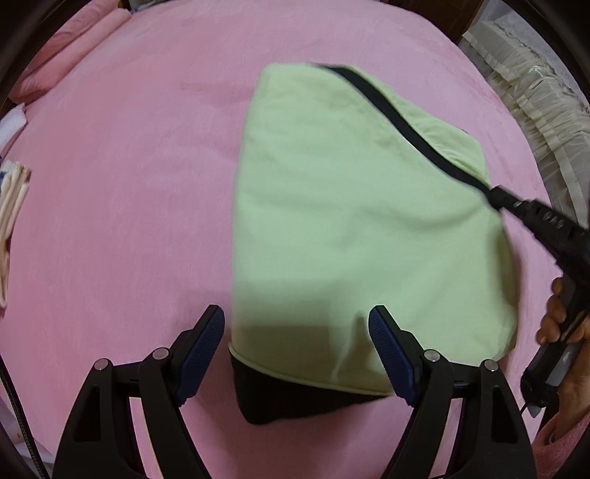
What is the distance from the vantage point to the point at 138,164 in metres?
0.201

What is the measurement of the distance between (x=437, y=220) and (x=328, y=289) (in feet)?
0.413

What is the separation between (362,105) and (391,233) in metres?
0.147

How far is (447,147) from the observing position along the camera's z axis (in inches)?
8.14

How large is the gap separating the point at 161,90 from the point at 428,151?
376mm

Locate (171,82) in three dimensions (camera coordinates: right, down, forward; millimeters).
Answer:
(-191, -260, 241)

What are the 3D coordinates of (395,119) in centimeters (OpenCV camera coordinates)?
(11.7, -15.0, 21.0)

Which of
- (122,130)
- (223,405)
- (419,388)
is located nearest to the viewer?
(419,388)

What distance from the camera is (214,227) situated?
0.188 meters

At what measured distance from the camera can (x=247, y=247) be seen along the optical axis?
0.172 m

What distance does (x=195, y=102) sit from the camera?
0.228 meters

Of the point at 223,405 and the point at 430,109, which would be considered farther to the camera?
the point at 430,109

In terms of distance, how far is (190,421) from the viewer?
0.469 feet

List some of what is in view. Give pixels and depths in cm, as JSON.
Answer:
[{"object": "pink plush bed cover", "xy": [129, 184], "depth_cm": 19.4}]

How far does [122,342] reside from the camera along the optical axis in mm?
155

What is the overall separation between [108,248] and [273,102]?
0.230 meters

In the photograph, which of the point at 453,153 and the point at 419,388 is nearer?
the point at 419,388

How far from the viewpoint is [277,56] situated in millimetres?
266
